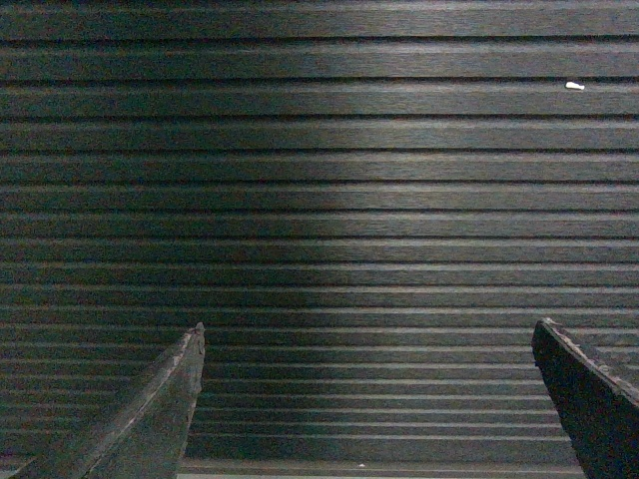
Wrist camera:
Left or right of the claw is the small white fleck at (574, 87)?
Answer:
Right
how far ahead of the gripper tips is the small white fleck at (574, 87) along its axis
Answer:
18.8cm
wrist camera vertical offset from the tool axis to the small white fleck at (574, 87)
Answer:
Up 3.3cm
